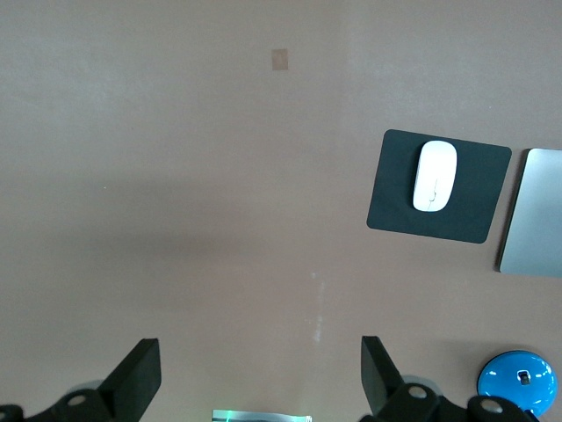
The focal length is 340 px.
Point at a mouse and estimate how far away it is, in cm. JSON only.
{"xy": [435, 173], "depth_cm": 52.4}
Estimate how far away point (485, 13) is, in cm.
49.4
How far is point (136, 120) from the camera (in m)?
0.533
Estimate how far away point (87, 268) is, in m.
0.593
